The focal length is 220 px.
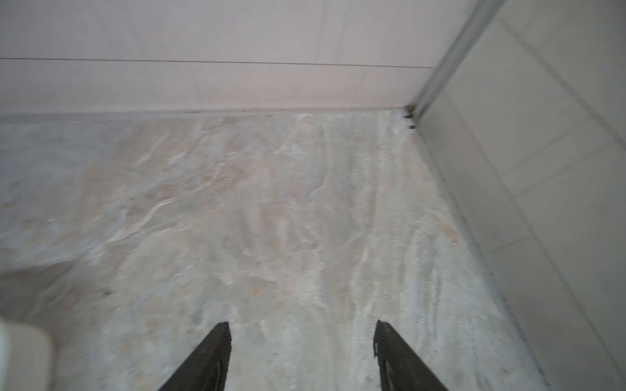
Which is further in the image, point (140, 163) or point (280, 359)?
point (140, 163)

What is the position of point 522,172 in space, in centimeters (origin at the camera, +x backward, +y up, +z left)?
(-32.4, 3.5, -31.9)

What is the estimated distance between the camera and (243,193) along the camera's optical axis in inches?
13.37

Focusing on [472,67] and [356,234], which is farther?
[472,67]

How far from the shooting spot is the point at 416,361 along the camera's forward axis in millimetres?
69

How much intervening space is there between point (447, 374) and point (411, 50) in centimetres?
48.8

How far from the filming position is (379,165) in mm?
409

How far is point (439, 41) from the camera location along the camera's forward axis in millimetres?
407

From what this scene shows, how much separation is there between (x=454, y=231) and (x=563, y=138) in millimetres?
172

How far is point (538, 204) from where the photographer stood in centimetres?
31.2

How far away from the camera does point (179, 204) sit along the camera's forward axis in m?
0.32

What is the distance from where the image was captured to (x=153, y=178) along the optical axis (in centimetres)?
32.8

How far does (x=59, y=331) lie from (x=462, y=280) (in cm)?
50.6

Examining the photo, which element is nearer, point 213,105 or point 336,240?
point 336,240

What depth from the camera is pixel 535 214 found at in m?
0.32

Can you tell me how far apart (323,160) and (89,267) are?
0.35 metres

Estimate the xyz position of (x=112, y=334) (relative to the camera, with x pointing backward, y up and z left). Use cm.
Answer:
(-23.7, -13.9, 21.1)
